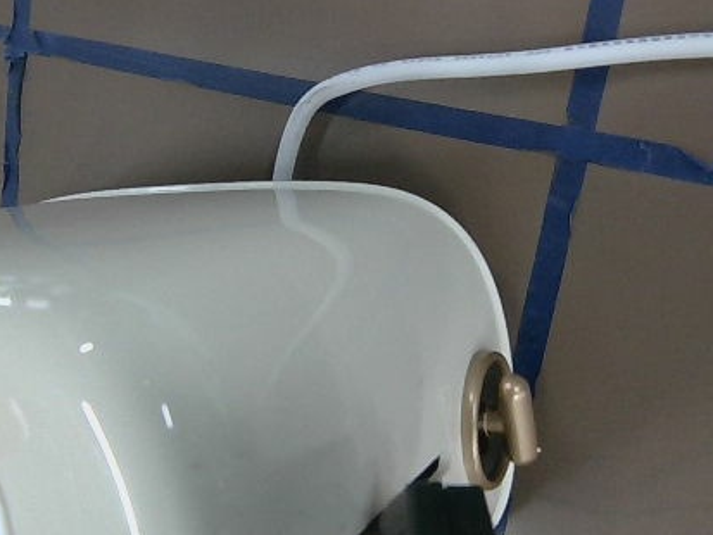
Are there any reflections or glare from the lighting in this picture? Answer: Yes, bright light reflections show on the glossy surface at the left.
How far is the spot at pixel (x=439, y=178) from where the picture was taken? Answer: 0.271 metres
Which has the larger distance to the camera, the spot at pixel (x=563, y=473) or the lever knob at (x=499, y=418)? Answer: the spot at pixel (x=563, y=473)
Depth to the spot at pixel (x=517, y=49), please. Answer: 0.253 metres
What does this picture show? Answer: It shows a glossy white curved object with a bronze-coloured knob, next to a white tube or cable on a brown surface marked with blue tape.
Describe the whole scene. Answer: A large, shiny off-white object with a rounded corner fills the lower left, with a bronze-coloured knob fitted on its right edge. A white tube or cable bends out from behind it and runs off to the right, across a brown surface crossed by strips of blue tape. Part of something black, likely the gripper, pokes in at the bottom.
